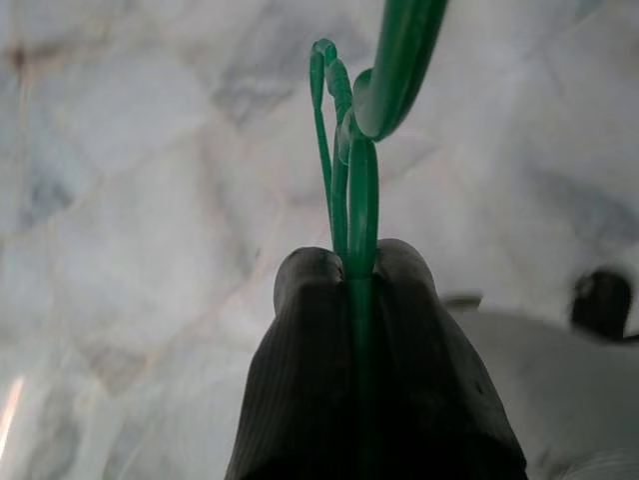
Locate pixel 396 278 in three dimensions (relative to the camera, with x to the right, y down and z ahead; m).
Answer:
(0.013, 0.007, 0.075)

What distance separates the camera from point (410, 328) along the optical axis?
65 mm

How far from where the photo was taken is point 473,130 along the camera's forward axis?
607mm

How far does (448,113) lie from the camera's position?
1.997 feet

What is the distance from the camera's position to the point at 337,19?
61.2 cm

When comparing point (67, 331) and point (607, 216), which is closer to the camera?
point (607, 216)

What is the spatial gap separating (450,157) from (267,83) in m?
0.31

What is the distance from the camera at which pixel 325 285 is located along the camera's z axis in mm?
75

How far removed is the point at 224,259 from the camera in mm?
670

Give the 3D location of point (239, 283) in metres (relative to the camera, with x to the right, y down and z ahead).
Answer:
(-0.140, 0.070, 0.671)

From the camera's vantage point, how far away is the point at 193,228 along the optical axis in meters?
0.67

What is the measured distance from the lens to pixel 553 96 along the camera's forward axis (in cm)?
59.4

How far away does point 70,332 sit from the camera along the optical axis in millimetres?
699

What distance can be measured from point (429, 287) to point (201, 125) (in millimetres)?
655

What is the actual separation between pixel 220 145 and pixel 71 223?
0.956 feet

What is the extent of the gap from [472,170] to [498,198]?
57 millimetres

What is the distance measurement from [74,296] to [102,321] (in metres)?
0.07

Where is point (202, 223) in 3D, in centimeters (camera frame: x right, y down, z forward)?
(-20.1, -2.8, 67.1)

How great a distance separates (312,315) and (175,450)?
0.79m
